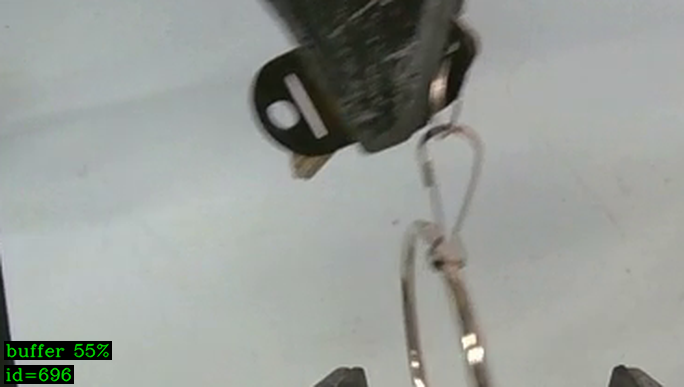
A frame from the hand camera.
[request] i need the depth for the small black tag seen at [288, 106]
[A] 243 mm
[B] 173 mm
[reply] B
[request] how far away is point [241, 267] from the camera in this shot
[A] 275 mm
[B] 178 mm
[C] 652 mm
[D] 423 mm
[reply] D
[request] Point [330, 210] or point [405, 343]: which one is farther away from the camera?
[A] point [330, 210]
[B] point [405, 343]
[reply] A
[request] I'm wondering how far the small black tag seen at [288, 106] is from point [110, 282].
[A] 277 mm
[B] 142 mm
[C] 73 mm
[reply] A
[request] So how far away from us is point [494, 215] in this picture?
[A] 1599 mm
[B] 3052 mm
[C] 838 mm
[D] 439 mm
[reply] D
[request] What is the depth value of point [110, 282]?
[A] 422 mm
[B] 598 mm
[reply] A
